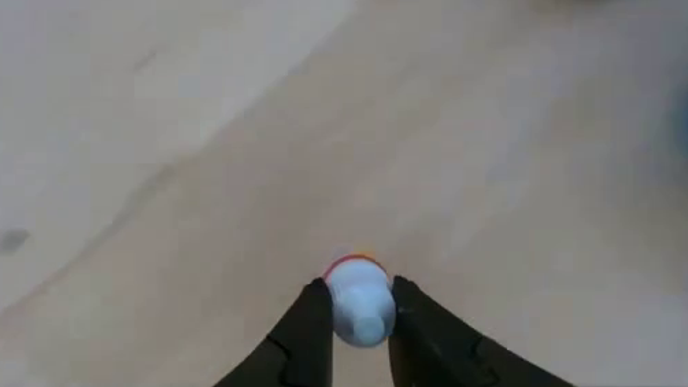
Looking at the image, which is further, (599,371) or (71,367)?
(599,371)

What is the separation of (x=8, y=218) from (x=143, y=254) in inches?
1.91

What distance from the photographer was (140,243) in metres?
0.155

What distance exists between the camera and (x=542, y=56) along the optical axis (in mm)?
178

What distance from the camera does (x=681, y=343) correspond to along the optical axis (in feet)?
0.602

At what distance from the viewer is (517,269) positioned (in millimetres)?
175

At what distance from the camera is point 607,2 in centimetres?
18.2

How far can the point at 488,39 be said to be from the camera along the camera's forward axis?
175 millimetres

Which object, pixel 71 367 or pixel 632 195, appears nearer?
pixel 71 367

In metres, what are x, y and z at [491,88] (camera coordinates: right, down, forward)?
(0.055, -0.040, 0.175)

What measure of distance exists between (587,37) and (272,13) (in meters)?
0.122

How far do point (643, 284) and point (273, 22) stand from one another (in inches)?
6.92

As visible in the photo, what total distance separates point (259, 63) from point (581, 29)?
0.125 metres

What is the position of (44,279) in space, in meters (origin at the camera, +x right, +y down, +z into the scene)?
(-0.108, 0.031, 0.150)

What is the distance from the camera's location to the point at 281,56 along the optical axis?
0.535 feet

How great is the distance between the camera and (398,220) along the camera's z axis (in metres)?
0.169

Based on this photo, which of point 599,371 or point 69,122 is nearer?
point 69,122

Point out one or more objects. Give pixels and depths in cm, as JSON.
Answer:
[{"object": "tiny food coloring bottle", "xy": [358, 303], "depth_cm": 9.0}]
